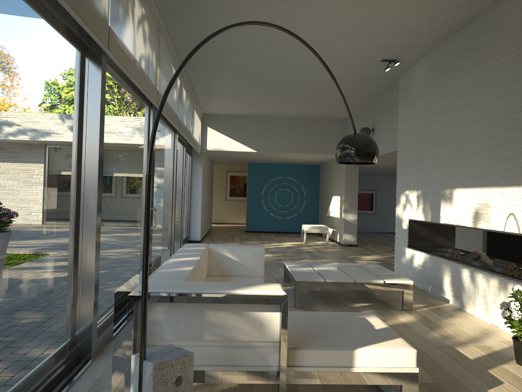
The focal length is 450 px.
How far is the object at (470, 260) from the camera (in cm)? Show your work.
Endpoints: (463, 260), (481, 262)
Real span ≈ 20.5 cm
Span in the image = √((481 - 463)² + (262 - 260)²) = 18 px
Distance = focal length · real span / span in the image = 450 · 20.5 / 18 = 512.5 cm
